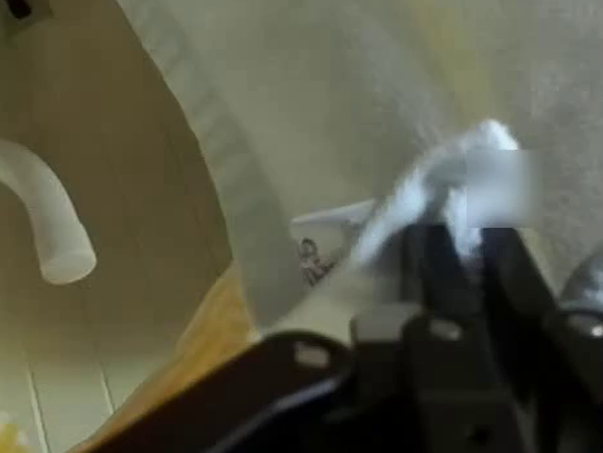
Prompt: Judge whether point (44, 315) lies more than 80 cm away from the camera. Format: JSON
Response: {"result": true}

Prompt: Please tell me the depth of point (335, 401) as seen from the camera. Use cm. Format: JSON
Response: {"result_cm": 11.8}

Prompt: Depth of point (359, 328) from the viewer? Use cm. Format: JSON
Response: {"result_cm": 14.0}

